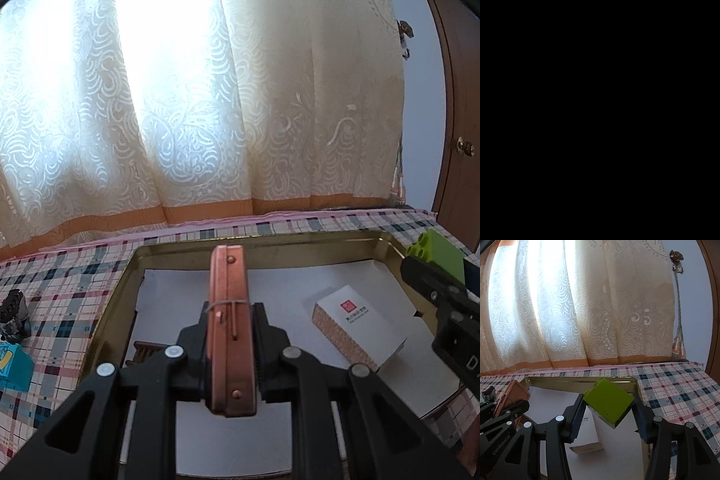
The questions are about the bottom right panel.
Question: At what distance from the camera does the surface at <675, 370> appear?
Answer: 304 millimetres

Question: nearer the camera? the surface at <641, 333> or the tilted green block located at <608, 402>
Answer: The tilted green block located at <608, 402>

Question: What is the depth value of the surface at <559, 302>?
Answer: 297 millimetres

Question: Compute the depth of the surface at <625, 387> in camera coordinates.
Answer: 227 millimetres

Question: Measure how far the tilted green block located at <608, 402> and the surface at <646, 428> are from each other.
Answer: 42 millimetres

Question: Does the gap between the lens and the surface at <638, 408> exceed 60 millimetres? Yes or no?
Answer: Yes

